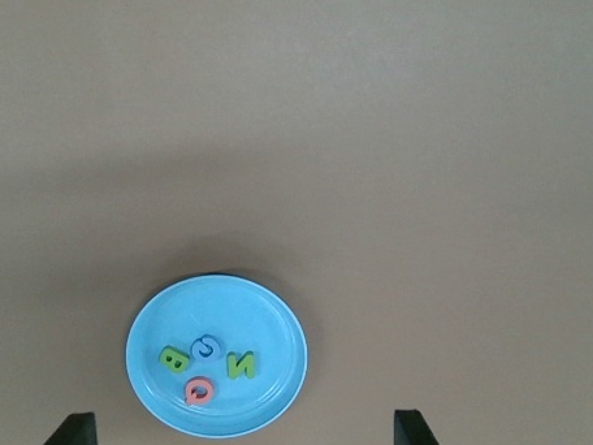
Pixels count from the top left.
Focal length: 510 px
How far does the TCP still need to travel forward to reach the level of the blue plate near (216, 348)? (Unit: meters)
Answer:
0.390 m.
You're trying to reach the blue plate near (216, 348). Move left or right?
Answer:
Left.
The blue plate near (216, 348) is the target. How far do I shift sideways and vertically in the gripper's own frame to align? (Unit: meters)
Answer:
Left 0.055 m / down 0.111 m.
